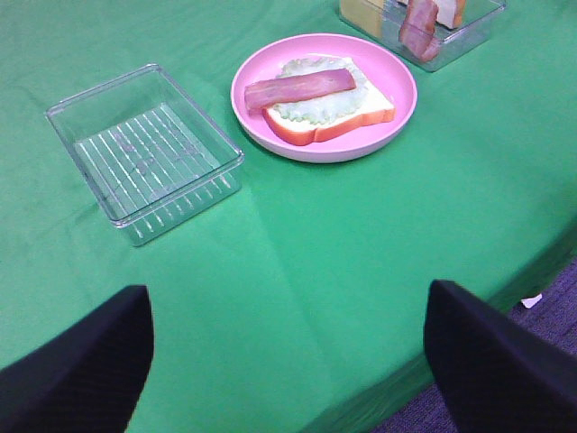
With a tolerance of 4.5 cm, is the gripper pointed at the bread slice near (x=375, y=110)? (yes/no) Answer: No
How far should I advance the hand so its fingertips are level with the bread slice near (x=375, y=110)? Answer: 39.4 cm
